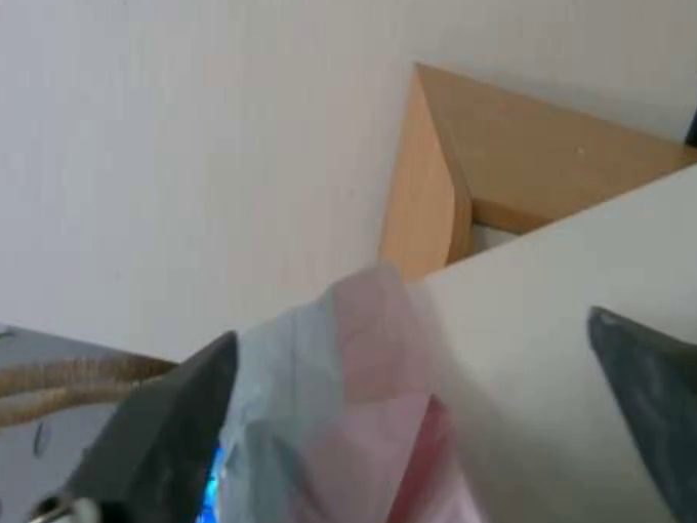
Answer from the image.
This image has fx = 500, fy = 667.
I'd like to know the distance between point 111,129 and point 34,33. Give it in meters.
0.115 meters

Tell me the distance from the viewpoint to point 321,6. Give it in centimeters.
62.0 centimeters

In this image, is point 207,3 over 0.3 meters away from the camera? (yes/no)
Yes

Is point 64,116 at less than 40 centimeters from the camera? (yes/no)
No

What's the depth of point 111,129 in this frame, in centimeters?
67.9 centimeters

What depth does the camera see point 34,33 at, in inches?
25.3 inches

